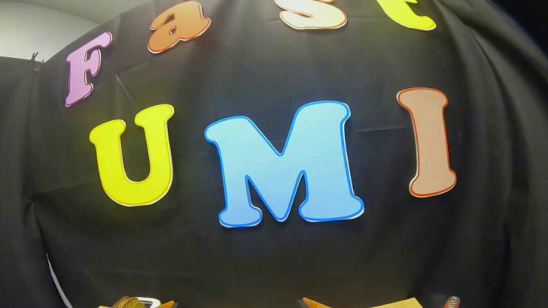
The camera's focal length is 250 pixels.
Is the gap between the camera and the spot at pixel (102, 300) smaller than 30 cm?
No.
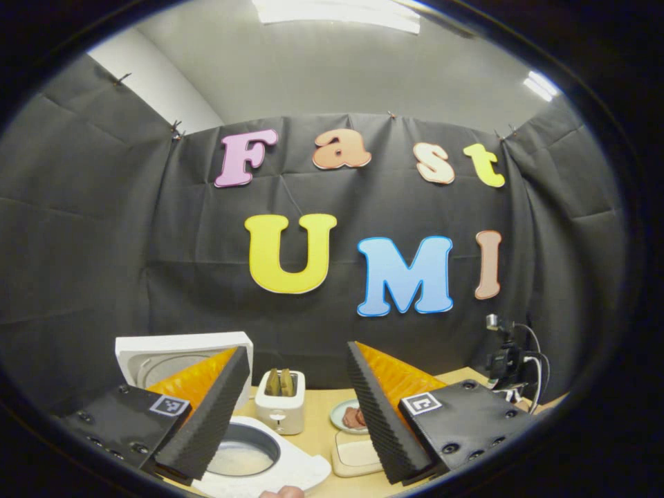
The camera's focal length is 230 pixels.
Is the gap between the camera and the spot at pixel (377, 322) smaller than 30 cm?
No.
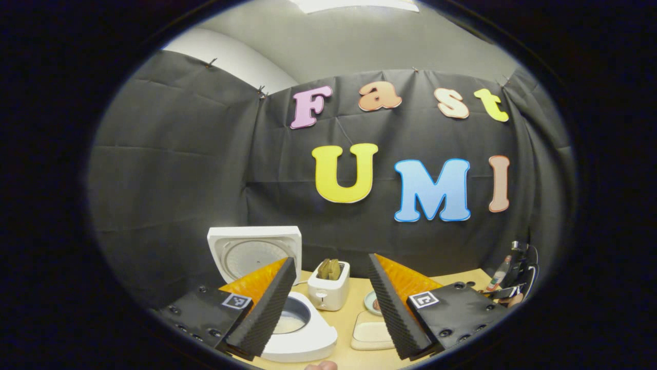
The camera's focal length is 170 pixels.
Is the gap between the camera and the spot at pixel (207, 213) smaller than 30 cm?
No.
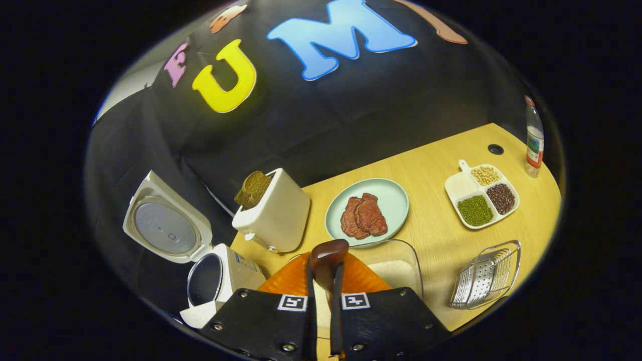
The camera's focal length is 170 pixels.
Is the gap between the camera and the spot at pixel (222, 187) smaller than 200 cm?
Yes.
